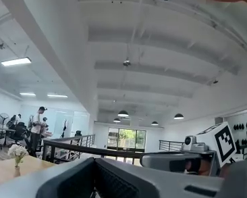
Check whether the distance from the camera to the spot at (92, 58) is below 2 m. Return JSON.
=> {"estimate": false}
Which is at less depth: the flowers seen at (18, 153) or the spot at (113, 117)? Return JSON.
=> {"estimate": "flowers seen at (18, 153)"}
Who is nearer to the camera, the spot at (170, 73) or the spot at (132, 139)? Return JSON.
=> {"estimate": "spot at (170, 73)"}
How far does the camera sit from the spot at (6, 147) (m)? Return JSON.
=> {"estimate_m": 1.82}
Identify the one closer to the camera: the spot at (150, 133) or the spot at (2, 57). Return JSON.
=> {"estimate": "spot at (2, 57)"}
